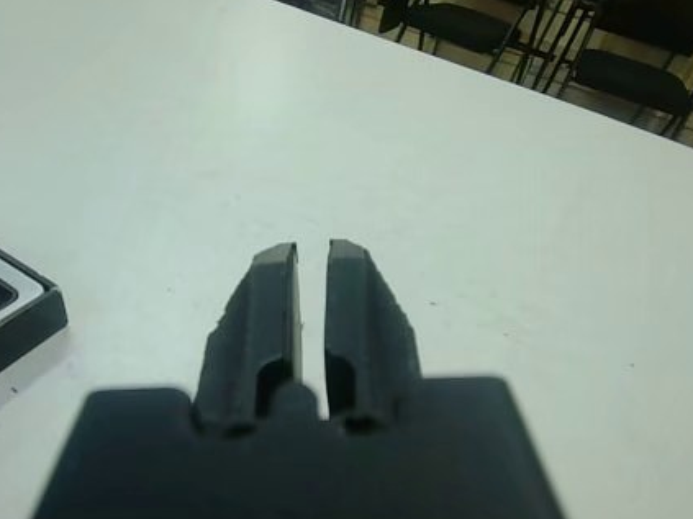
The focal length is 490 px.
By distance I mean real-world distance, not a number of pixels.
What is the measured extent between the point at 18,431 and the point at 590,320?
27.2 cm

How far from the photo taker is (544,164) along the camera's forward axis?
16.45 inches

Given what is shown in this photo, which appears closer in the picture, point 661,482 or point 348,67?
point 661,482

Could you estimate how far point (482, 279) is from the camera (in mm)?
281

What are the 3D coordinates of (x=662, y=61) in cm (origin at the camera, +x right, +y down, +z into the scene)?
(129.7, -81.5, 211.1)

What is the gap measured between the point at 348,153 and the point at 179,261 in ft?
0.559

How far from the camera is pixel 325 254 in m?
0.269

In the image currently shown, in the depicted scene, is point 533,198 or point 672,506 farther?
point 533,198

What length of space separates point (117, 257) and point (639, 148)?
1.573ft

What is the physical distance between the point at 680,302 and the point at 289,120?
0.293 m

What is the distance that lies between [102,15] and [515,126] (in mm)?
422

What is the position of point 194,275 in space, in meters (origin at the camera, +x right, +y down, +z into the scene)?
(-0.075, 0.008, 0.234)

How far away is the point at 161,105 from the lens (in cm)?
36.3

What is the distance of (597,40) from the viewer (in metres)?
2.173

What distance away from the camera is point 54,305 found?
184 mm

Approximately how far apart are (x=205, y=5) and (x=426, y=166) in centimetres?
37.8

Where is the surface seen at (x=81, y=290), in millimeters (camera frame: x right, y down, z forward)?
(-120, 14, 212)

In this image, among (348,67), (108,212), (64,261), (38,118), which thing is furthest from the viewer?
(348,67)

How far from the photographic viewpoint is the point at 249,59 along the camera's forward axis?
46.9 centimetres

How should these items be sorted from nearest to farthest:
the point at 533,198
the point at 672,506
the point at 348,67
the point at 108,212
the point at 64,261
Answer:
1. the point at 672,506
2. the point at 64,261
3. the point at 108,212
4. the point at 533,198
5. the point at 348,67

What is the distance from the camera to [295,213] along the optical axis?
0.292 m

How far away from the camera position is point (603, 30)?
6.825 ft
